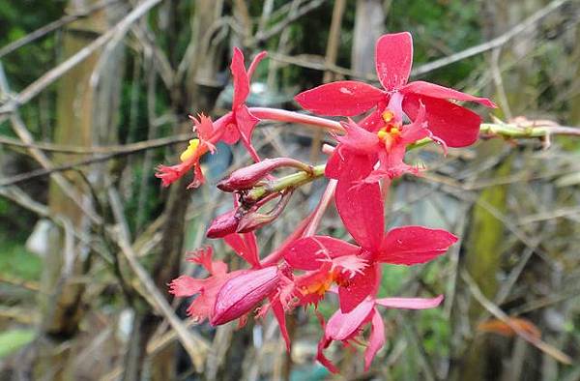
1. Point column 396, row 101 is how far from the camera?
~19.2 cm.
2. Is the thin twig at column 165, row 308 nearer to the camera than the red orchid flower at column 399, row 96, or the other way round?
The red orchid flower.
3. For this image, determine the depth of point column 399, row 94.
~19.4 cm.
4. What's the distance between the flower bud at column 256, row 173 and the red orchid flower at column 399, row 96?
~3.3 cm.
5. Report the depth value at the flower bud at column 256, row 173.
~18.4 cm.
